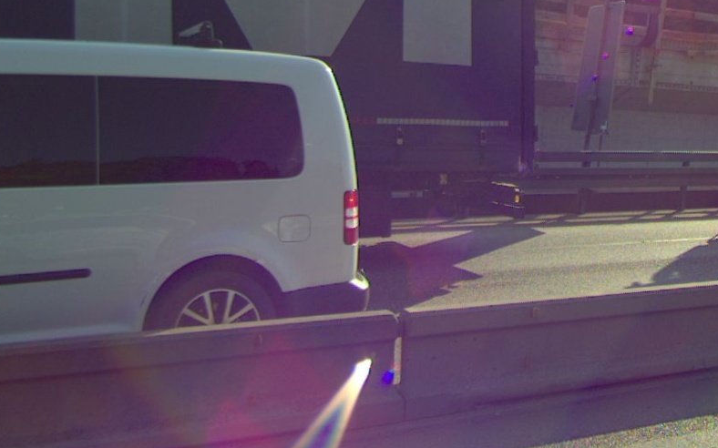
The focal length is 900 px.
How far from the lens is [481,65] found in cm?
869

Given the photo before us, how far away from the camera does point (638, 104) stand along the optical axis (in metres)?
20.3

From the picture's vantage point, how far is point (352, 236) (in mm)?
5283

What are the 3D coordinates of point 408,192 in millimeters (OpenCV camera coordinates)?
(305, -178, 5448)

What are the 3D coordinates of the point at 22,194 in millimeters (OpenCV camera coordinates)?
(-1556, -155, 4725)

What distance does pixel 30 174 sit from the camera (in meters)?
4.78

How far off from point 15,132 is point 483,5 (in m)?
5.05

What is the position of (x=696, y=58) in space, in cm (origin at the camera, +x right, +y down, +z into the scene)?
(770, -360, 1946)

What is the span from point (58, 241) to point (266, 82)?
4.27 ft

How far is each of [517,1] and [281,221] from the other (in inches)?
180

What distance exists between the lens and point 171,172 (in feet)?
16.2

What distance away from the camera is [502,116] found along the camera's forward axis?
29.2ft

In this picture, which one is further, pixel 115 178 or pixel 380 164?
pixel 380 164

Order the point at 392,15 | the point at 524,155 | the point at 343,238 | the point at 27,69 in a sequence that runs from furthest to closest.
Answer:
1. the point at 524,155
2. the point at 392,15
3. the point at 343,238
4. the point at 27,69

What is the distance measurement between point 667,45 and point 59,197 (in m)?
16.9

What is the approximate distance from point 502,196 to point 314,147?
3.17 metres

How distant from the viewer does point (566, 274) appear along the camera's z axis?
7.96 m

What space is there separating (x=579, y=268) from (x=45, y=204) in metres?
5.10

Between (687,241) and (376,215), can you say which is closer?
(376,215)

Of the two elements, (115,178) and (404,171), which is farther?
(404,171)

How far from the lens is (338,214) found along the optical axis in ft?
17.3

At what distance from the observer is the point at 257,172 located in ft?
17.0

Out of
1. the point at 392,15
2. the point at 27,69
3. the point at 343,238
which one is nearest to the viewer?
the point at 27,69
